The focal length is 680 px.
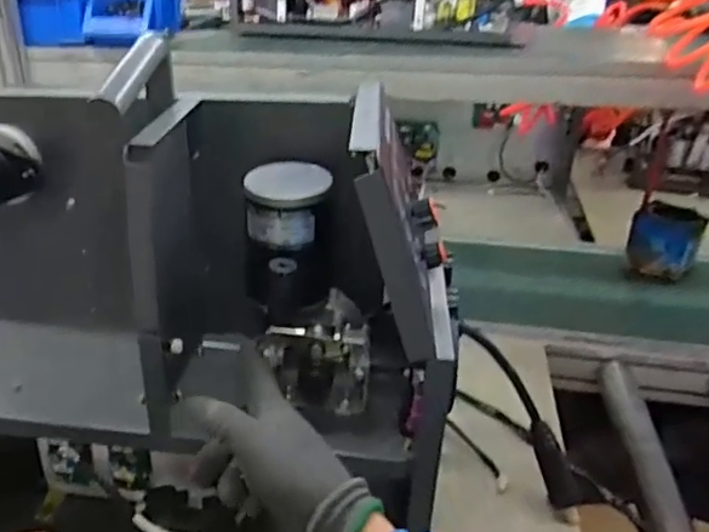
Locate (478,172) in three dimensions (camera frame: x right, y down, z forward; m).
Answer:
(0.286, -0.222, 1.683)

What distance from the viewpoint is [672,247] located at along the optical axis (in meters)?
1.240

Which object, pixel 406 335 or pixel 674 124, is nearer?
pixel 406 335

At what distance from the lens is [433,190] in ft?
5.531

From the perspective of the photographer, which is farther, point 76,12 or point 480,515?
point 76,12

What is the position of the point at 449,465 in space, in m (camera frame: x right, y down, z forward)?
(0.108, 0.237, 0.819)

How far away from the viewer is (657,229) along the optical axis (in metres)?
1.248

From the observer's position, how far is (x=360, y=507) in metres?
0.436

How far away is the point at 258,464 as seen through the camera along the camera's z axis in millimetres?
443

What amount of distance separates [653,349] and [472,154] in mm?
731

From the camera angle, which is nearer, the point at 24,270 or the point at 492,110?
the point at 24,270

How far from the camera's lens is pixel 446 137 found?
5.507 ft

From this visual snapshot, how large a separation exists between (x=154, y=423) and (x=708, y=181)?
1483 mm

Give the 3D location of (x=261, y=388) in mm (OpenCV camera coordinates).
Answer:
(-71, 92, 499)

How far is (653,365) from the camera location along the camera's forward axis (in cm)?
109.4

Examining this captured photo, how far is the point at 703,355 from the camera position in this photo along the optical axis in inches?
41.10

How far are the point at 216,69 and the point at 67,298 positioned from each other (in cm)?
43.2

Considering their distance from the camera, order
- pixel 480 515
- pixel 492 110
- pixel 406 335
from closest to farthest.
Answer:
pixel 406 335, pixel 480 515, pixel 492 110

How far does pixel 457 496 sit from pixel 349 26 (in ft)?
2.387

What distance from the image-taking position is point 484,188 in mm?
1687

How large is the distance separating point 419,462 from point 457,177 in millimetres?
1222

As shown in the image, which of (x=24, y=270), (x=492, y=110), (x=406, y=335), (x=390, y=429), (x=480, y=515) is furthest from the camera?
(x=492, y=110)

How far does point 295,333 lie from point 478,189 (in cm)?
121.0
